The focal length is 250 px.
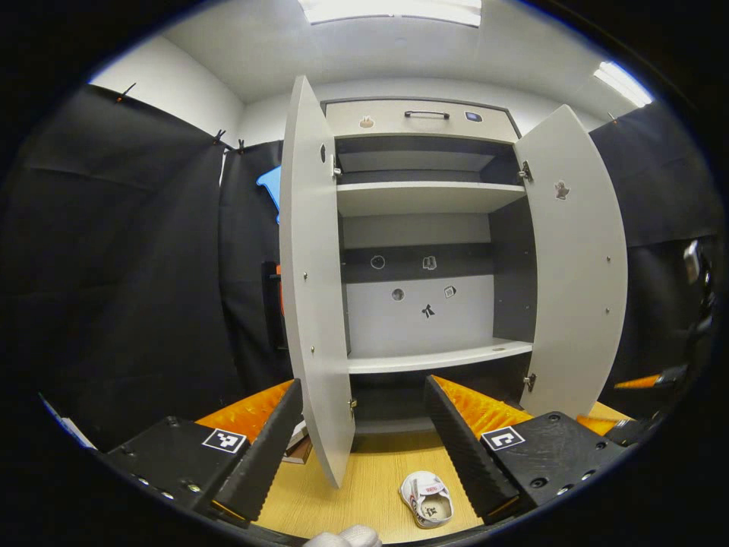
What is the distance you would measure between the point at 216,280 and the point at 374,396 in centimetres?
88.6

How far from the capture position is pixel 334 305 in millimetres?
433

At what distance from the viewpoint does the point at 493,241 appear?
760mm

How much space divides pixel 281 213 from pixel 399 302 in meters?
0.613

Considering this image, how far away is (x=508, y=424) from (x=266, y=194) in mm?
1292

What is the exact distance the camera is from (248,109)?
5.079 feet

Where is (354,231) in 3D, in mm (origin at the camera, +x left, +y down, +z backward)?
(34, -158, -788)

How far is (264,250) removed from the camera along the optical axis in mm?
1102

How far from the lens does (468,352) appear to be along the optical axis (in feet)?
1.919

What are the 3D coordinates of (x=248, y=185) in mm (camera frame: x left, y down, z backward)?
(608, -523, -1095)

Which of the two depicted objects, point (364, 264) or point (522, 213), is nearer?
point (522, 213)

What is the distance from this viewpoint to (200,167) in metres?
0.862

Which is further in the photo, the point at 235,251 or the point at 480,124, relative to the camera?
the point at 235,251

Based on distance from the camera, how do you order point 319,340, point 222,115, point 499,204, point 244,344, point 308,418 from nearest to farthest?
point 308,418, point 319,340, point 499,204, point 244,344, point 222,115

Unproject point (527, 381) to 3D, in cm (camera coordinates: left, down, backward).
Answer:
(-42.2, 31.8, -46.7)

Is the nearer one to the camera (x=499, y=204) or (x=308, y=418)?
(x=308, y=418)

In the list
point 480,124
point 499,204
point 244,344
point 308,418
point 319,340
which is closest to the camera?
point 308,418

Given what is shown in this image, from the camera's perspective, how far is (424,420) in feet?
1.626

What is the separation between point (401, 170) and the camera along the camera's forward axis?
77.6 cm

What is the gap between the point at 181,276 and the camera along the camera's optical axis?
2.628 feet

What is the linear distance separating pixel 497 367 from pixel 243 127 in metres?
2.441

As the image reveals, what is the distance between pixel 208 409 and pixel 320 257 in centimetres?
104.0

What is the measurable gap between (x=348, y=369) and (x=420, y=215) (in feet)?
1.940
